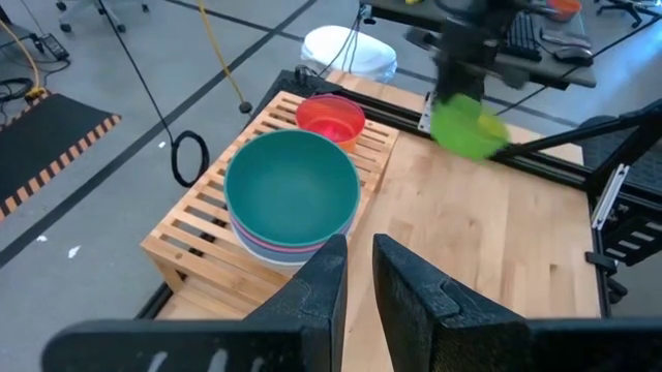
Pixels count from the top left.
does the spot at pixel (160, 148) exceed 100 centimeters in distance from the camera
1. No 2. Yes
2
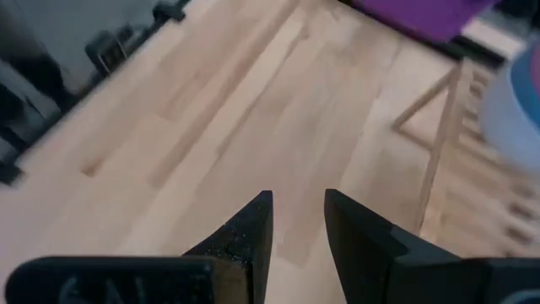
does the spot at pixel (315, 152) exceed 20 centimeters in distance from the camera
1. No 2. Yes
2
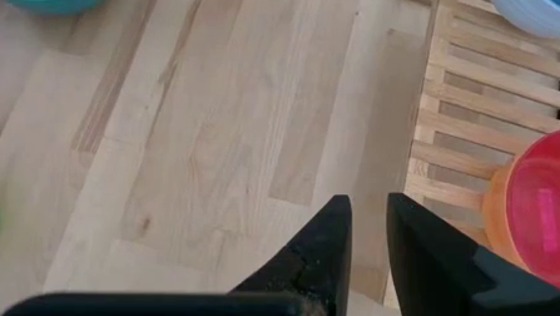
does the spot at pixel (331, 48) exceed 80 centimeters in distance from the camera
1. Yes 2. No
2
